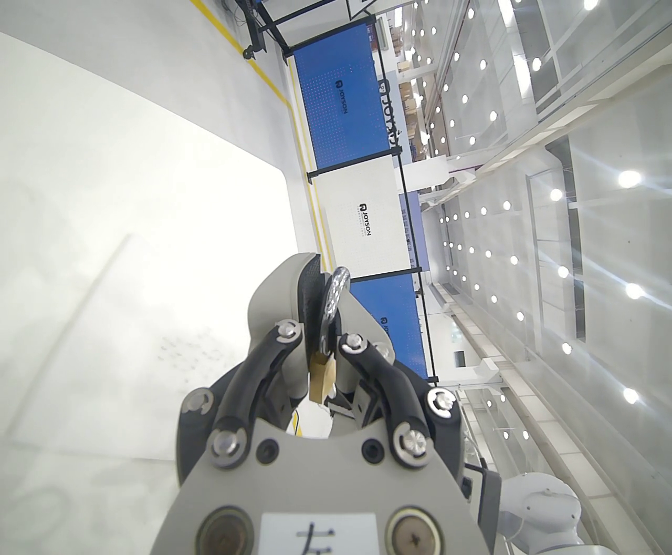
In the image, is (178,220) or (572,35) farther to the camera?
(572,35)

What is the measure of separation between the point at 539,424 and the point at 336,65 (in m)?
7.24

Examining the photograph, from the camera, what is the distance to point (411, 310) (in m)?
3.05

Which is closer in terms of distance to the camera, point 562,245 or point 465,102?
point 562,245

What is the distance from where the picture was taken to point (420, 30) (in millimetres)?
6445

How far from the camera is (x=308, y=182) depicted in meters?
3.14

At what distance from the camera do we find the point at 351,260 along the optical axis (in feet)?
10.29

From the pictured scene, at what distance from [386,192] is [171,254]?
280.4cm

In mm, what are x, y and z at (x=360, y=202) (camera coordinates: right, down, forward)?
(395, -872, 2925)

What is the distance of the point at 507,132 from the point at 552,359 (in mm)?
5037

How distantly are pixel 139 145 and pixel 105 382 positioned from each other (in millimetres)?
260

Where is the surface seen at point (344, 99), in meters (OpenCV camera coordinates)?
(0.194, -1.974, 2.724)

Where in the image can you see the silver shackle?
(332,300)

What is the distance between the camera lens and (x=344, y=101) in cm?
273.0

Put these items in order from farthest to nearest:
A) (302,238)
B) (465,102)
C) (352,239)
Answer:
(465,102)
(352,239)
(302,238)

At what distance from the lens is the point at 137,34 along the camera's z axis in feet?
3.30

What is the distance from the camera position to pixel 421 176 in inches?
244.18

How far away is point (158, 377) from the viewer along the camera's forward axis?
0.27m
